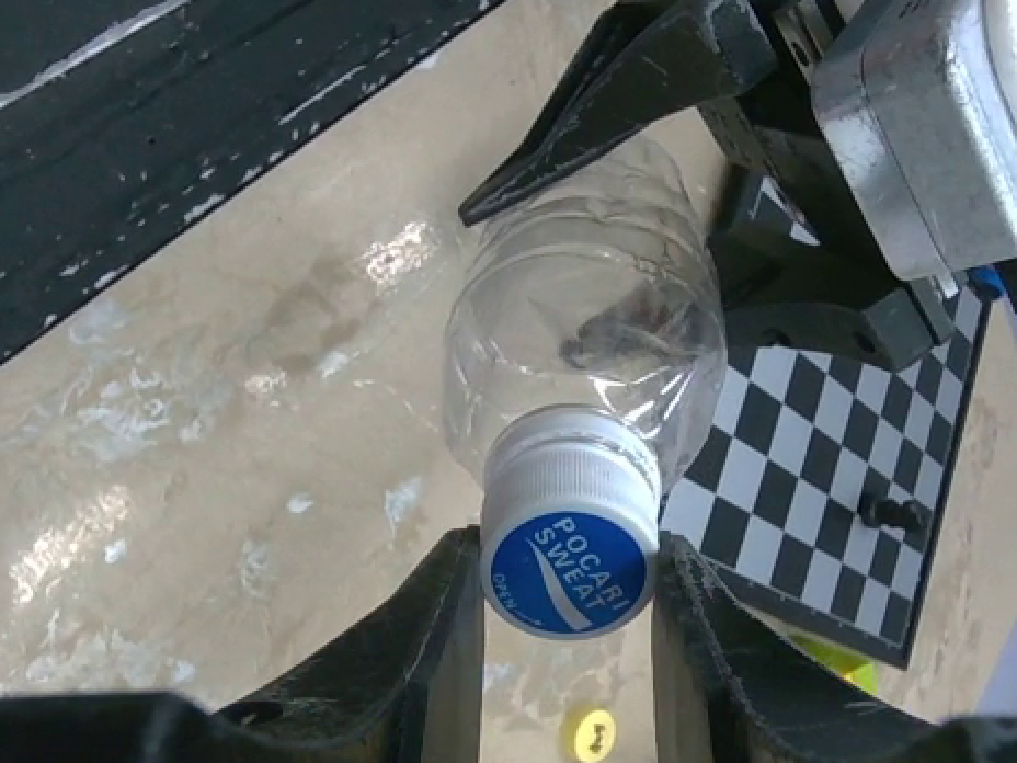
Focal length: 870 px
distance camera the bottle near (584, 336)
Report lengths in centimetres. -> about 17.1 cm
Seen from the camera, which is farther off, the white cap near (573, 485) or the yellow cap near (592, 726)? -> the yellow cap
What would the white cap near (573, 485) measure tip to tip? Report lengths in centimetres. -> about 3.9 cm
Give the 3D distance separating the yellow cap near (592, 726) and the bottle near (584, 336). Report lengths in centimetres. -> about 32.8 cm
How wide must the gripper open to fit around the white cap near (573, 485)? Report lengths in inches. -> about 1.1 in
